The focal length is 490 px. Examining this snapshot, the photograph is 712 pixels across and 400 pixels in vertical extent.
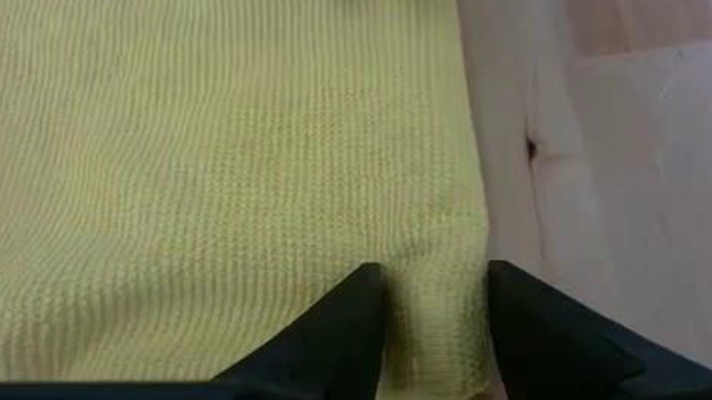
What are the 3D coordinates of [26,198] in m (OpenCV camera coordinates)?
(-0.080, 0.000, 0.124)

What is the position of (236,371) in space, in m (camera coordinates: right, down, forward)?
(-0.015, 0.021, 0.062)

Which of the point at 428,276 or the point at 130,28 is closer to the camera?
the point at 428,276

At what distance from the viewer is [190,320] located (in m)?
0.109

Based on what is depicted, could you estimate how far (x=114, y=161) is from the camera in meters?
0.123

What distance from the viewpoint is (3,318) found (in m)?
0.105

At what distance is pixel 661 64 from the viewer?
0.384 feet

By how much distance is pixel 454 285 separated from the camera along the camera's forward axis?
0.330 feet

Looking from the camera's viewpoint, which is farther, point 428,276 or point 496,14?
point 496,14

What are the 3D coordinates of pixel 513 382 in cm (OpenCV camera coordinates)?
(2.8, 3.3, 8.7)

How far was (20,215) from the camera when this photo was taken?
0.122m

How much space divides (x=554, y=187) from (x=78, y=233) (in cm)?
11.0

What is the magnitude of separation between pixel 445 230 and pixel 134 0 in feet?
0.353

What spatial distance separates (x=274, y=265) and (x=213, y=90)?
5.0cm

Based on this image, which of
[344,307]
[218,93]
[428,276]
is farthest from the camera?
[218,93]

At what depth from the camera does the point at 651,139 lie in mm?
111

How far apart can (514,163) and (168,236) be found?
8.1cm

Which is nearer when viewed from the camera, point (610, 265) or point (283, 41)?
point (610, 265)

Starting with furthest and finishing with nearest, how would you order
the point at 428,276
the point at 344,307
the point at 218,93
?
1. the point at 218,93
2. the point at 428,276
3. the point at 344,307

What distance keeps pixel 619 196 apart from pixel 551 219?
0.054 feet

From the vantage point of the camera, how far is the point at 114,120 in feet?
0.420

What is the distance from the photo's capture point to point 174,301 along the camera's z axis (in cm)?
11.0

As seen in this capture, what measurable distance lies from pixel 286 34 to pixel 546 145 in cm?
7.3
